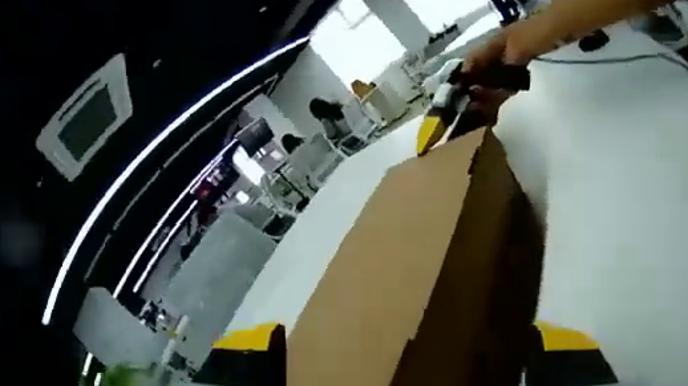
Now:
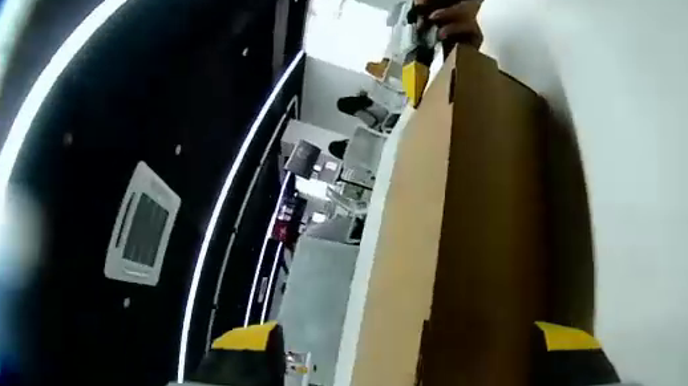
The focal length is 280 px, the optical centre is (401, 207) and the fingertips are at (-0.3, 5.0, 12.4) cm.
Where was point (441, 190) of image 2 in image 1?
[443, 244]
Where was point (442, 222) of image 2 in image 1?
[441, 269]
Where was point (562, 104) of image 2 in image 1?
[542, 207]
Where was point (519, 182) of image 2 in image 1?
[489, 262]
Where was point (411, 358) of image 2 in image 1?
[385, 366]
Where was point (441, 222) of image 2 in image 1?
[440, 268]
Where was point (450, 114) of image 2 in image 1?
[467, 184]
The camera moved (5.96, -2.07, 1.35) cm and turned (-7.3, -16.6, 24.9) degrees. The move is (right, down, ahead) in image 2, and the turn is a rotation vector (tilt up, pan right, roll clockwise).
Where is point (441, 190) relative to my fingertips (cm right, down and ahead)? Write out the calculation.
Same point in image 1: (443, 244)
Lens distortion: small
With the camera's turn undone = (443, 244) rotated by (7.3, 16.6, -24.9) degrees = (535, 169)
Parallax in x = 535 − 441 = 94 px
Pixels from centre = 535 − 401 = 134 px
Depth = (focal length × move right − pixels from centre × move ahead) / parallax = (280 × 5.96 − 134 × 1.35) / 94 = (1668.8 − 180.9) / 94 = 1487.9 / 94 = 15.8 cm
Right of the camera = (x − centre x) × depth / focal length = (441 − 401) × 15.8 / 280 = 2.3 cm
Down from the camera = (y − centre y) × depth / focal length = (190 − 207) × 15.8 / 280 = -1.0 cm
Offset = (right, down, depth) − fingertips = (2.3, -1.0, 15.8) − (-0.3, 5.0, 12.4) = (2.6, -6.0, 3.4) cm
Would closing now pinch that exact spot? no
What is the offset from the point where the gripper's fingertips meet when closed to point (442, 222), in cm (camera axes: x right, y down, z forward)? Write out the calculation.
Same point in image 1: (441, 269)
Lens distortion: small
With the camera's turn undone = (441, 269) rotated by (7.3, 16.6, -24.9) degrees = (543, 195)
Parallax in x = 543 − 442 = 101 px
Pixels from centre = 543 − 401 = 142 px
Depth = (focal length × move right − pixels from centre × move ahead) / parallax = (280 × 5.96 − 142 × 1.35) / 101 = (1668.8 − 191.7) / 101 = 1477.1 / 101 = 14.6 cm
Right of the camera = (x − centre x) × depth / focal length = (442 − 401) × 14.6 / 280 = 2.1 cm
Down from the camera = (y − centre y) × depth / focal length = (222 − 207) × 14.6 / 280 = 0.8 cm
Offset = (right, down, depth) − fingertips = (2.1, 0.8, 14.6) − (-0.3, 5.0, 12.4) = (2.4, -4.2, 2.2) cm
Would closing now pinch that exact spot? no
